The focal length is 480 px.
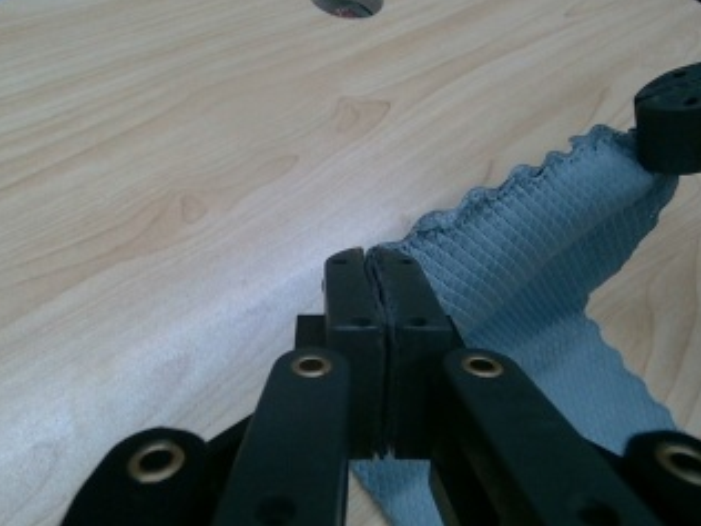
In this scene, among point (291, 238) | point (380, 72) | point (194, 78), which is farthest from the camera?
point (380, 72)

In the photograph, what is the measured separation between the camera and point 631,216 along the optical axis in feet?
0.48

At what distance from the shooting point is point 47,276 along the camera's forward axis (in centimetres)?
18.1

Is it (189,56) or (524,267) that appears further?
(189,56)

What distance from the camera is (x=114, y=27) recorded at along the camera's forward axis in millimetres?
256

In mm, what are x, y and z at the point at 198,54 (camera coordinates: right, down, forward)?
(-84, -115, 258)

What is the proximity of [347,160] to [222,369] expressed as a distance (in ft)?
0.39

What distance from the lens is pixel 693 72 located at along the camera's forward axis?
13.5cm

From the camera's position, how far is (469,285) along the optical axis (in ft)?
0.42

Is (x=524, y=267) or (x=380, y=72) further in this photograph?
(x=380, y=72)

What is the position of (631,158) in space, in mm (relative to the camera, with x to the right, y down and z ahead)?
(77, -29, 137)

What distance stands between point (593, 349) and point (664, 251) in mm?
86

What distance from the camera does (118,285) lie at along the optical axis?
0.606ft

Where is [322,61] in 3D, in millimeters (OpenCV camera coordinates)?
(-16, -116, 273)

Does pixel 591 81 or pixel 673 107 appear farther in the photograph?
pixel 591 81

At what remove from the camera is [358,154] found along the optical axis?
243 millimetres

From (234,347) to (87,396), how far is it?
0.05 meters

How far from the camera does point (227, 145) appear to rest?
0.23 metres

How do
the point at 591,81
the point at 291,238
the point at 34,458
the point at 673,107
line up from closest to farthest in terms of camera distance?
the point at 673,107
the point at 34,458
the point at 291,238
the point at 591,81

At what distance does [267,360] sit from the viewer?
0.597 ft

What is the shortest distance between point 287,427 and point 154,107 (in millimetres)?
219

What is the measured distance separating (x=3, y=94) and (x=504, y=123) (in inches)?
10.23

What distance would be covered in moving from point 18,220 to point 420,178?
0.597ft
